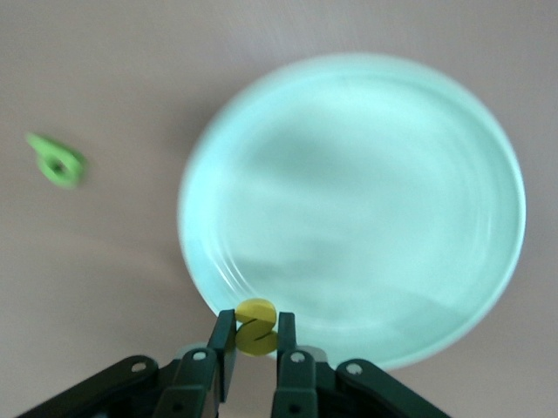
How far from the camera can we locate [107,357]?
27.6 centimetres

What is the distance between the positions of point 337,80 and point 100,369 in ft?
0.956

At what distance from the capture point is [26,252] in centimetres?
24.6

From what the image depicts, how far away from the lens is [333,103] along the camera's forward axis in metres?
0.187

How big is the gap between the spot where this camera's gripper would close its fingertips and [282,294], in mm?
71

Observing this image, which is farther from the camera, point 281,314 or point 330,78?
point 330,78

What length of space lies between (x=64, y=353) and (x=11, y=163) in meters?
0.162

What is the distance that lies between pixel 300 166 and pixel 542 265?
0.174m

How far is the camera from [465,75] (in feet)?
0.605

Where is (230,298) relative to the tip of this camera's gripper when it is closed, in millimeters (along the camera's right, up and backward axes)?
(-23, 1, -63)

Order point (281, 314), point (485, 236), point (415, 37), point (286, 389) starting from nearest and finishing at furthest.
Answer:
1. point (286, 389)
2. point (281, 314)
3. point (415, 37)
4. point (485, 236)

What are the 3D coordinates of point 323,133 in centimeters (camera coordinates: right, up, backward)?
(2.5, 4.5, -19.6)

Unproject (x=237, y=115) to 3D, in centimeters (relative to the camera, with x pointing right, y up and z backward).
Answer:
(-2.4, 5.3, -18.7)

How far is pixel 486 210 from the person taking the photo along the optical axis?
0.197 metres

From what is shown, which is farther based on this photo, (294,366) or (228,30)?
(228,30)

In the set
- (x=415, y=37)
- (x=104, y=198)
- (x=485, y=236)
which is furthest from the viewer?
(x=104, y=198)

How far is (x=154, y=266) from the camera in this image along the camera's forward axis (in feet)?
0.797

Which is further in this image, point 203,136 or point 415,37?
point 203,136

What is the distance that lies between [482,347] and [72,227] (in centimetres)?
31.0

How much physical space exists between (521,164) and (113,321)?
30.5 centimetres

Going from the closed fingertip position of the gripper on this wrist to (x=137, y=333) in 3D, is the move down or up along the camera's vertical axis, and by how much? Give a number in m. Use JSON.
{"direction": "down", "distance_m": 0.038}

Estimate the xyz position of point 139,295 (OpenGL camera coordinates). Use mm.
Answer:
(-106, -64, -252)

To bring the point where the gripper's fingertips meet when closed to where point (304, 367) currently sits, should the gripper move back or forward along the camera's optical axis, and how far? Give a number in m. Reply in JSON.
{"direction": "back", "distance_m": 0.051}

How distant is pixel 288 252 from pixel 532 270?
6.43 inches

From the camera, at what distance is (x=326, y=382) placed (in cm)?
11.1

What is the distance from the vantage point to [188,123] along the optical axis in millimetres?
204

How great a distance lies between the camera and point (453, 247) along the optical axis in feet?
0.694
